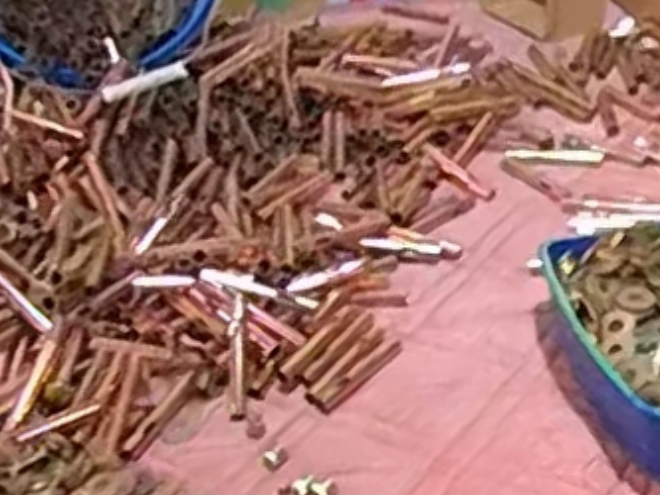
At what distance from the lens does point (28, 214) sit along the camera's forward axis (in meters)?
0.865

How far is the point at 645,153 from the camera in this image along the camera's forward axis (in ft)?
3.343

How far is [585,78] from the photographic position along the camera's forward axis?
1174mm

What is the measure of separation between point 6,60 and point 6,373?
1.312 ft

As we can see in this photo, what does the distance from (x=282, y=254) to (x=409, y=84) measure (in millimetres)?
313

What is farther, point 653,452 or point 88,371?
point 88,371

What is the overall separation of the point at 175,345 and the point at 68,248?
0.400ft

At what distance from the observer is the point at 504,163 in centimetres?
100.2

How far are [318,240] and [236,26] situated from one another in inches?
13.57

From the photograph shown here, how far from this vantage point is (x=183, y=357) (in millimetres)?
783

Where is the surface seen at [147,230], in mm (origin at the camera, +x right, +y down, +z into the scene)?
(-141, -12, 895)

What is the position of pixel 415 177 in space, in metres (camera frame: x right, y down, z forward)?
(0.075, -0.061, 0.999)

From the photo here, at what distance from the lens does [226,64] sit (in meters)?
1.086

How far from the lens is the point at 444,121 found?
1.058 m

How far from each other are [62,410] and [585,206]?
1.505 feet

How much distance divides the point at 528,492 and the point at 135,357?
0.933 ft

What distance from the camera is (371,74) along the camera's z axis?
111.7 cm

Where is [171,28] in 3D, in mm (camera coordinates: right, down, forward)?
(-148, -205, 1107)

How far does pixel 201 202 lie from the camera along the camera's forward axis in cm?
93.9
